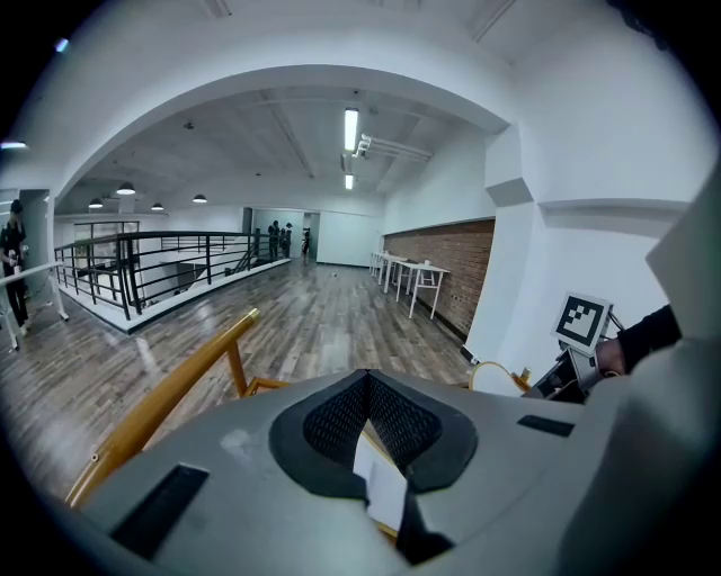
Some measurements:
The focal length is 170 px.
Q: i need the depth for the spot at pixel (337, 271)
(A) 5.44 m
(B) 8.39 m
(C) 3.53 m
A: A
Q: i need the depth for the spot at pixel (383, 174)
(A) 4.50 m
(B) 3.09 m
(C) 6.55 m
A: A
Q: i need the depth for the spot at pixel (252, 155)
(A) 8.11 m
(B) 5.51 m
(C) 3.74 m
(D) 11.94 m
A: C
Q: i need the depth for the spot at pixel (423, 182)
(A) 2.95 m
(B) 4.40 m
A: A
